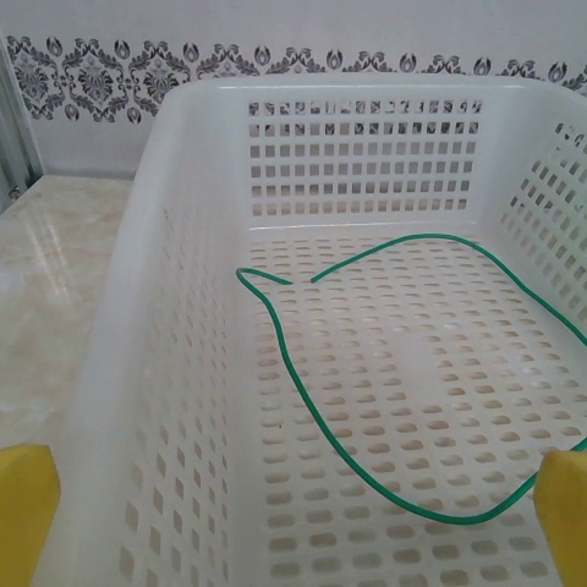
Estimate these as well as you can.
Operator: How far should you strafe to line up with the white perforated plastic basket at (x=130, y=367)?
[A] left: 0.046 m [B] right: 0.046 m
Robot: [A]
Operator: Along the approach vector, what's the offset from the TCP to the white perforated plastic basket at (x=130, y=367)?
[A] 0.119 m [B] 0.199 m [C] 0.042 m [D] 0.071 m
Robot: [C]
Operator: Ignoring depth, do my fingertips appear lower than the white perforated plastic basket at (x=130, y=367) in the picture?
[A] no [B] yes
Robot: [B]
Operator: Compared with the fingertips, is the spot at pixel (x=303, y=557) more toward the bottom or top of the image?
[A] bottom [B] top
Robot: [A]
